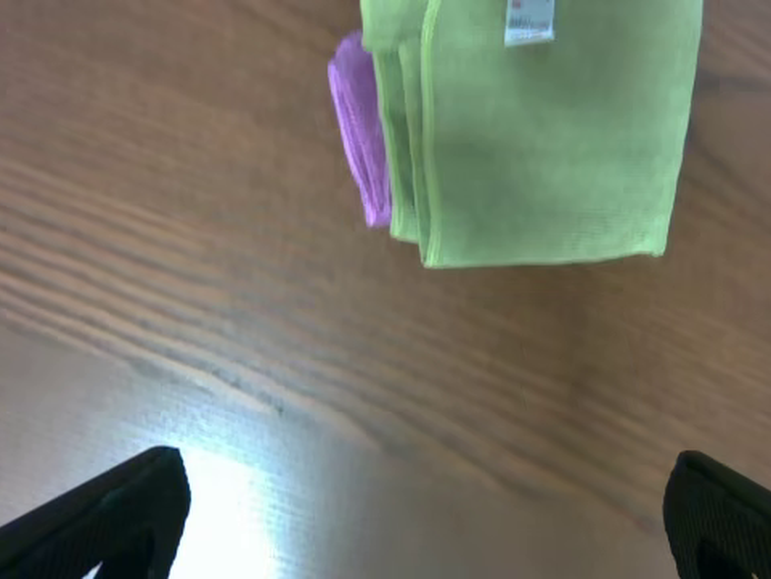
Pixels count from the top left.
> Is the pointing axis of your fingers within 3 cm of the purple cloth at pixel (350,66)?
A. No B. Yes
A.
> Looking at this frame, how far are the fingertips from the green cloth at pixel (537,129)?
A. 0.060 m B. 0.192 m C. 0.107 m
B.
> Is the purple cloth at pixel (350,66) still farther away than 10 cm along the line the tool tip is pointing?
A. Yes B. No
A.
